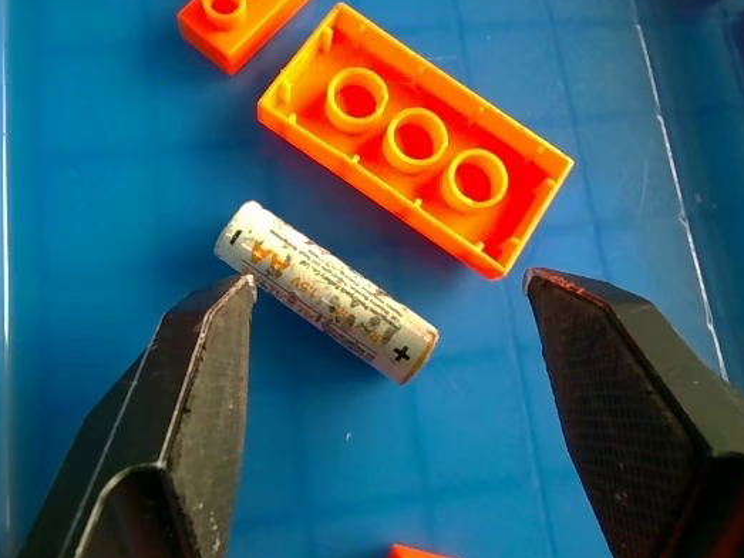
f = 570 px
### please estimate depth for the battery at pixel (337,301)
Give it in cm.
11.3 centimetres.

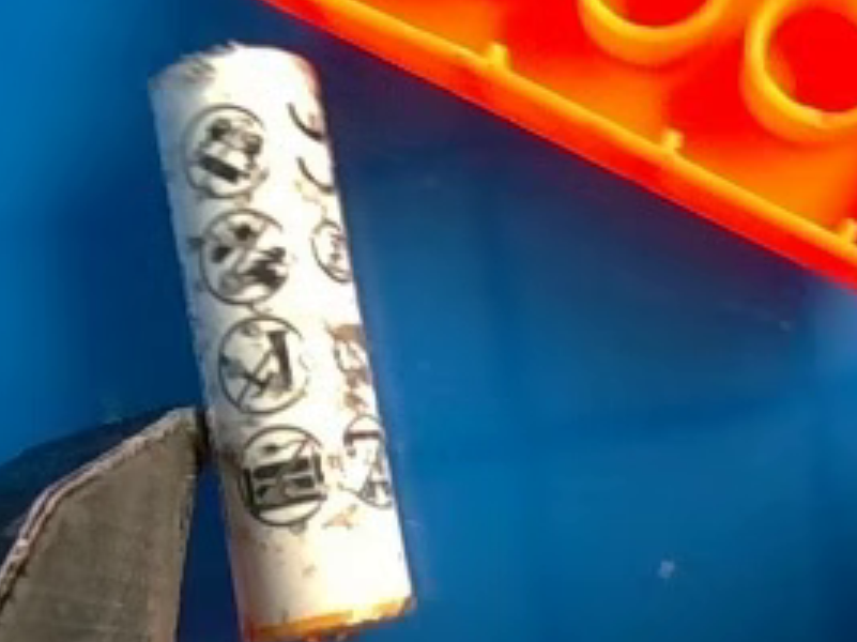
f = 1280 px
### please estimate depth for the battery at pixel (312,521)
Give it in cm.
9.7 centimetres.

